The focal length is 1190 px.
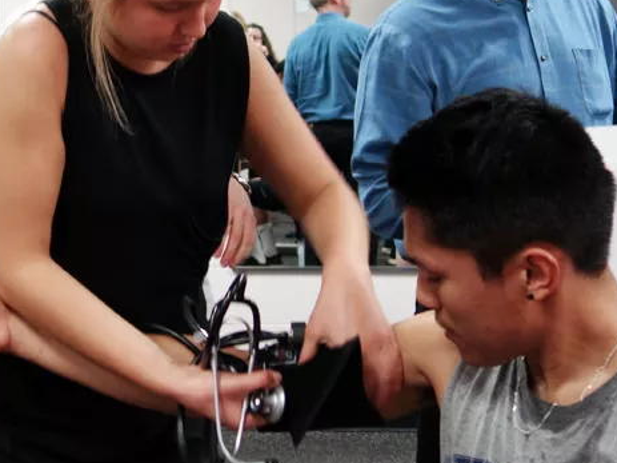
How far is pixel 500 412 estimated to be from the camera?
1229 mm

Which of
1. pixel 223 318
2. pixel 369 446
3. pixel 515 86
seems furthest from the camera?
pixel 369 446

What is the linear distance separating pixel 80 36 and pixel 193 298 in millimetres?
337

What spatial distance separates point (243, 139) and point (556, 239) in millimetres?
369

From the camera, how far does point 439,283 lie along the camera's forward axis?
1156mm

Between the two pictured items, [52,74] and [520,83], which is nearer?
[52,74]

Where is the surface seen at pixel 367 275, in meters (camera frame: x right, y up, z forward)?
(0.06, -0.04, 1.24)

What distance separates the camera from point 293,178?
4.36 feet

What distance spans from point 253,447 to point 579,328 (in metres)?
2.93

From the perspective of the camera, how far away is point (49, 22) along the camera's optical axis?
3.75ft

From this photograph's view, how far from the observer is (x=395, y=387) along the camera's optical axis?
1336 millimetres

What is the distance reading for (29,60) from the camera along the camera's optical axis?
1.12 m

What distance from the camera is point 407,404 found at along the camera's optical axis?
1369 millimetres

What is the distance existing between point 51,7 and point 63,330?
0.32 meters

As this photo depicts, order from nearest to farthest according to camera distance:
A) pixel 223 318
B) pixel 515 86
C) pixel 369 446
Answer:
1. pixel 223 318
2. pixel 515 86
3. pixel 369 446

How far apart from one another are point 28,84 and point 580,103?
97 cm

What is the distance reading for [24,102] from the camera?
3.66 feet

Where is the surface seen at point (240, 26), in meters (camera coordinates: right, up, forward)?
(-0.07, 0.22, 1.28)

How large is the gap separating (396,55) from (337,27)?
2.75 meters

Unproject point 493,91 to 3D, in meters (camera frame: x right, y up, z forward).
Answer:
(0.18, 0.14, 1.19)

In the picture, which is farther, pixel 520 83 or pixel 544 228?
pixel 520 83

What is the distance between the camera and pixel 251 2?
27.1ft

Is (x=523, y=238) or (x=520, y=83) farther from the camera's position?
(x=520, y=83)
